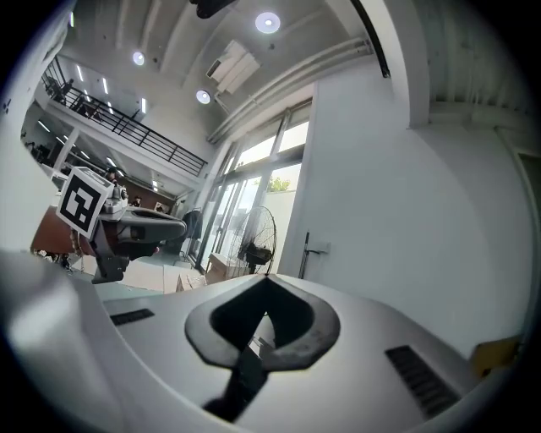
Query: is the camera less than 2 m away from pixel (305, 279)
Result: Yep
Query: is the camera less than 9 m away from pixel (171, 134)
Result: Yep
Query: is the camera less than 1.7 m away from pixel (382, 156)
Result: Yep
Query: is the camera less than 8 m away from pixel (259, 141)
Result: Yep
